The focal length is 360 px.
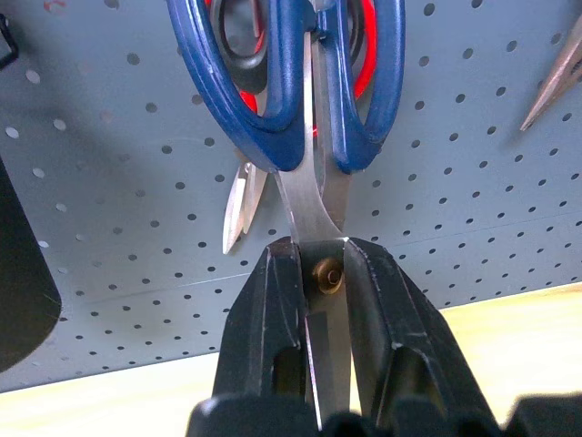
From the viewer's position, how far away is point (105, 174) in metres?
0.204

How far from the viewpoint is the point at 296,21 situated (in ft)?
0.303

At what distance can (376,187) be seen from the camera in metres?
0.235

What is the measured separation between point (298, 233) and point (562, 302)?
334 millimetres

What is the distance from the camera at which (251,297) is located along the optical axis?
0.246 ft

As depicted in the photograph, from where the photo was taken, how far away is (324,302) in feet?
0.329

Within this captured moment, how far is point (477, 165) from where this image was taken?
23.5 centimetres

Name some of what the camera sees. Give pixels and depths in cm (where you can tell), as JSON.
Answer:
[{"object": "pegboard", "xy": [473, 173], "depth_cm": 23.8}, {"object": "red scissors", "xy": [363, 82]}, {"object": "blue scissors", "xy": [306, 108], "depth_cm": 9.9}]

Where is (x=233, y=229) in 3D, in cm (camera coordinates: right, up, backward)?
(-3.7, -0.6, -23.5)

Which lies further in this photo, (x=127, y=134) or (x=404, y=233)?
(x=404, y=233)

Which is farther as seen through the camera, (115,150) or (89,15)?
(115,150)

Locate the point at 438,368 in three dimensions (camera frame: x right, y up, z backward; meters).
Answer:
(0.025, -0.025, -0.061)

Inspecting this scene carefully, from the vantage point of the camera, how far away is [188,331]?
1.010ft

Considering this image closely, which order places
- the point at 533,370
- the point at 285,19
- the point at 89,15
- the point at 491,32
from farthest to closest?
the point at 533,370 → the point at 491,32 → the point at 89,15 → the point at 285,19

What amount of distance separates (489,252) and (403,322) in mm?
264

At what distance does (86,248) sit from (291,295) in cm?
21.4

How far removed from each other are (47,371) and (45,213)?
0.193 meters

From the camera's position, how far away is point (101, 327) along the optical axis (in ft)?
0.962
